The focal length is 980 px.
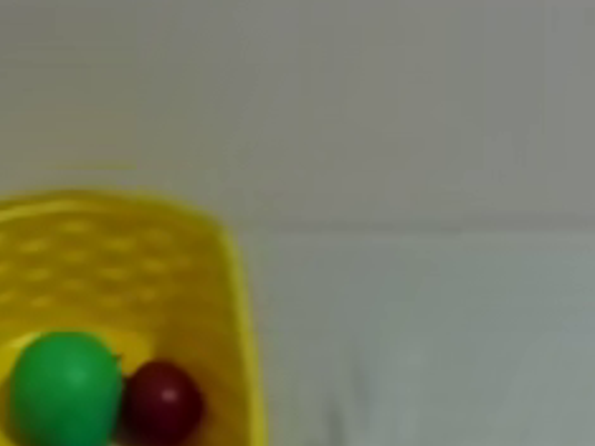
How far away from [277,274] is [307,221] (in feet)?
0.184

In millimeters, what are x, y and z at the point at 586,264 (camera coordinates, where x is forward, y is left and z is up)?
(762, -230, -31)

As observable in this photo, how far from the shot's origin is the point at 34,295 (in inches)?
24.33

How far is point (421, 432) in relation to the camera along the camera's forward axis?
2.068ft

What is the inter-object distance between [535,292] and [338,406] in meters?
0.194

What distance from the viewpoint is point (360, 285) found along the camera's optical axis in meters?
0.722

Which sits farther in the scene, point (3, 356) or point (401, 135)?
point (401, 135)

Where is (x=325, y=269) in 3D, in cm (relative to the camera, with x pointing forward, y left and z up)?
(73.0, -2.1, -3.5)

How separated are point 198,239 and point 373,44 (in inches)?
7.25

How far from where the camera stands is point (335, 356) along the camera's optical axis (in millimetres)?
673

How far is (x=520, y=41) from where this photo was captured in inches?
26.49

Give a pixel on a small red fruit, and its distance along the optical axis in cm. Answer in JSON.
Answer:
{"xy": [163, 401], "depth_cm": 57.5}

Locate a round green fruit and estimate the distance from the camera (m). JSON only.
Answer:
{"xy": [64, 391], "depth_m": 0.554}

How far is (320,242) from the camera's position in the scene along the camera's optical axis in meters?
0.752

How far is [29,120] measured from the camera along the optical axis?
2.199 feet

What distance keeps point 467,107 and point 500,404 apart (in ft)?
0.705

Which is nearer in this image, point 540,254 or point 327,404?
point 327,404

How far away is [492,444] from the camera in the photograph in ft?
2.059

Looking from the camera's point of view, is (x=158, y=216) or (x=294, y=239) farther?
(x=294, y=239)
